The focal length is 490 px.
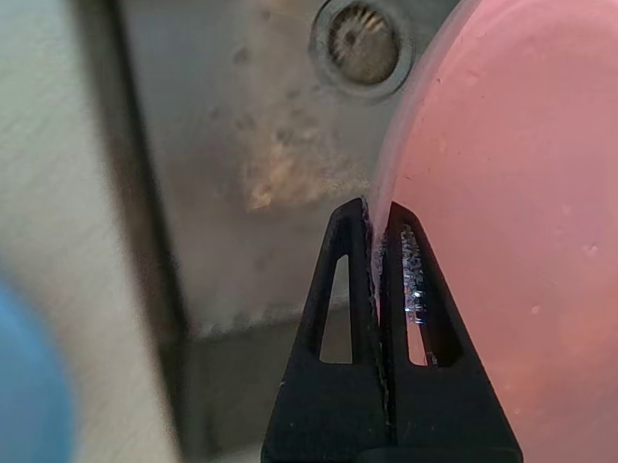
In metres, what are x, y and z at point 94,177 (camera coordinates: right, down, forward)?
(-0.114, -0.029, 0.262)

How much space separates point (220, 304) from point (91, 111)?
28.4 cm

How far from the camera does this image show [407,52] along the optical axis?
1.766ft

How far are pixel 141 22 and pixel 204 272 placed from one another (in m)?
0.244

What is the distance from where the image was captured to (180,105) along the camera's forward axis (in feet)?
1.566

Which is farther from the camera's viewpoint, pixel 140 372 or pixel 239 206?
pixel 239 206

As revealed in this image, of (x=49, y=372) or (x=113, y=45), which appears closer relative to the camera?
(x=49, y=372)

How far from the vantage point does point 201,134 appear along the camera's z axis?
48.6 cm

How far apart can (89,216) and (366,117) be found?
34.5cm

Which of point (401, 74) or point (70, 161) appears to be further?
point (401, 74)

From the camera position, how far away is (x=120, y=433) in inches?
10.83

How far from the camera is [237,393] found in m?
0.386

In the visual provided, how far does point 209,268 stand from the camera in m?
0.501

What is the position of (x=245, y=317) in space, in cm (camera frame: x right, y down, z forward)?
(-6.7, 9.0, 51.4)

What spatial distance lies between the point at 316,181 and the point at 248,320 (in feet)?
0.537

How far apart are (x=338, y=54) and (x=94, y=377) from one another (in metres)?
0.394

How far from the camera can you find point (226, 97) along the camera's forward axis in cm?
49.0

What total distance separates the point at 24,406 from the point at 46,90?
0.536 ft

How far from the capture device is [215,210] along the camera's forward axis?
497 millimetres

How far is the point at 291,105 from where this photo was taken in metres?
0.509

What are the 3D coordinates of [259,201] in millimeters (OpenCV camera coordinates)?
(-52, -31, 509)
